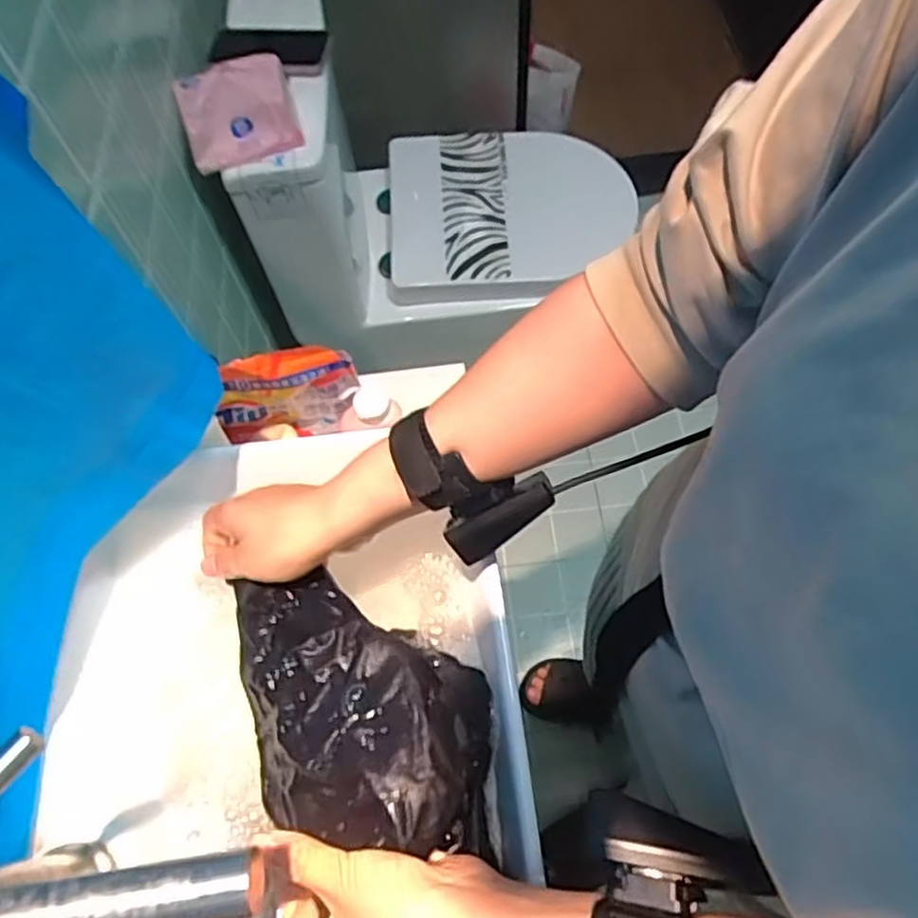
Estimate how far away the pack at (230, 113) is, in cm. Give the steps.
Endpoints: (183, 127), (291, 95)
Real size ~ 13.1 cm
Size in the image = sqrt((291 - 183)**2 + (127 - 95)**2) = 113 px
Focal length ~ 700 px
Depth = focal length * real size / size in the image = 700 * 13.1 / 113 = 81.2 cm
